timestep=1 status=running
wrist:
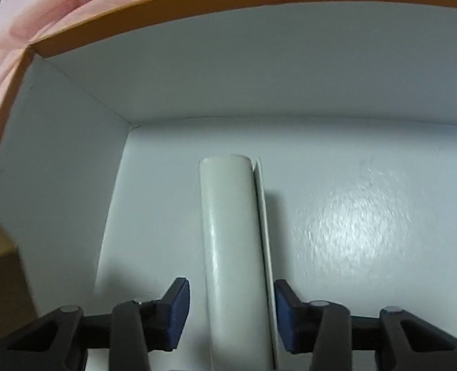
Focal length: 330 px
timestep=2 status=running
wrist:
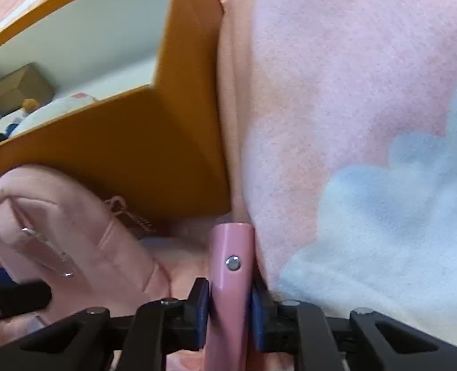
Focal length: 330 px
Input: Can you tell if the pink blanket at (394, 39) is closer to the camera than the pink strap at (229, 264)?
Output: Yep.
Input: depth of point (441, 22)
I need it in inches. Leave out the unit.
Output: 3.4
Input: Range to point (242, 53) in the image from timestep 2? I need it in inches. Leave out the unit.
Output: 7.2
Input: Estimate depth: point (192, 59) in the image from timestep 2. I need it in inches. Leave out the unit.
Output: 7.3
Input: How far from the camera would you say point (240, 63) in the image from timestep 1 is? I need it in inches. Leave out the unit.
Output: 6.2
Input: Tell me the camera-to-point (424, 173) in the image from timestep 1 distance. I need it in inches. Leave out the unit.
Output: 6.7
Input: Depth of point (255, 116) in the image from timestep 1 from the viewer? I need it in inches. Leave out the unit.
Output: 8.5
